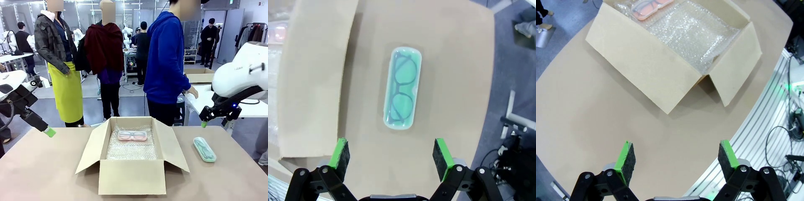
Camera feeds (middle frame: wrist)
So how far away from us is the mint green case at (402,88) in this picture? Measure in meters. 0.291 meters or so.
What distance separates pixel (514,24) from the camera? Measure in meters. Its depth is about 1.126 meters.
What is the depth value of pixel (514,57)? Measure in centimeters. Somewhere near 117.7 centimeters.
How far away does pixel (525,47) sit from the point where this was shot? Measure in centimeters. The camera is 116.1 centimeters from pixel (525,47).
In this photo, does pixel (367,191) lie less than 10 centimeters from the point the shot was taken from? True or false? false
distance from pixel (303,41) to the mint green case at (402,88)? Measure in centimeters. Around 21.4 centimeters, point to point.
